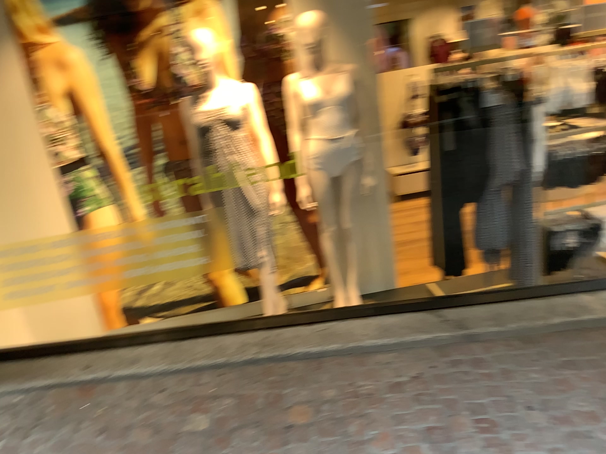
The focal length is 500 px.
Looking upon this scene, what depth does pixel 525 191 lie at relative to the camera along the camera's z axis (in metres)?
2.97

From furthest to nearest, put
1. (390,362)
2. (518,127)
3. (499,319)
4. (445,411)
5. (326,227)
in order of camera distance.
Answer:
(326,227)
(518,127)
(499,319)
(390,362)
(445,411)

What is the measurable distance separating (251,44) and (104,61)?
2.69 ft

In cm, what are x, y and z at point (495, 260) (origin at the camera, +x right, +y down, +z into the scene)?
(125, 21, 319)

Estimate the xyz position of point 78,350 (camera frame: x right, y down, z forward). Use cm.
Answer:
(-109, 61, 248)

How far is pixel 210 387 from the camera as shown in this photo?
227cm

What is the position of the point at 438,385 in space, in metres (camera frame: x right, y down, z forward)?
(0.61, 0.69, 2.19)

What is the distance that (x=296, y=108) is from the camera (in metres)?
2.74

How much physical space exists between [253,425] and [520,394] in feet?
3.69

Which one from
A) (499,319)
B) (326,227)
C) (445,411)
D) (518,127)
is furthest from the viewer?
(326,227)

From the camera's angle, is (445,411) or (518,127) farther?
(518,127)

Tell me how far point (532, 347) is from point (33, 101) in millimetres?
2959

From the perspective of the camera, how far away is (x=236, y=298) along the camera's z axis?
2861mm

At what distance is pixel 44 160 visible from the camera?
9.65 feet

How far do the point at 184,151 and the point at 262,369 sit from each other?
4.08 ft

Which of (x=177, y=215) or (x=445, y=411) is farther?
(x=177, y=215)

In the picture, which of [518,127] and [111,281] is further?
[518,127]

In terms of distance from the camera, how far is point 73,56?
2752 millimetres

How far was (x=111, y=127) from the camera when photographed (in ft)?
9.45

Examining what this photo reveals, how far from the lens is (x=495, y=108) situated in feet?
8.77

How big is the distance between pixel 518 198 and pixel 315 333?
1493mm

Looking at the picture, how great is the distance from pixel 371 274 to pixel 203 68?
7.87 ft

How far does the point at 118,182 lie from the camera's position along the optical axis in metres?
2.72
